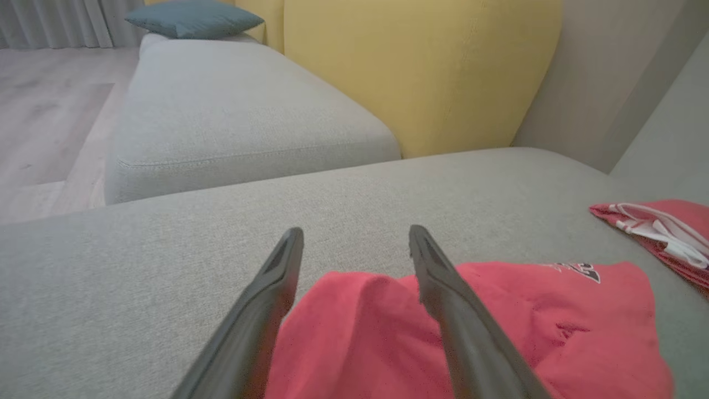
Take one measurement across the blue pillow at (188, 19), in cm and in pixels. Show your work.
Actual size ≈ 64.2 cm
Edge pixels: (126, 19), (262, 19)
Apparent size = 262 - 126 = 136 px
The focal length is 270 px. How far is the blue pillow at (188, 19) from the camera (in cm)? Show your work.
Depth = focal length * actual size / apparent size = 270 * 64.2 / 136 = 127.5 cm
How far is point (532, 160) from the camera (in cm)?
49.7
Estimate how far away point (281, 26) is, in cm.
129.3
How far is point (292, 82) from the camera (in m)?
0.742
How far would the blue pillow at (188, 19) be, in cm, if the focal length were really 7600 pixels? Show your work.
Depth = focal length * actual size / apparent size = 7600 * 64.2 / 136 = 3587.6 cm
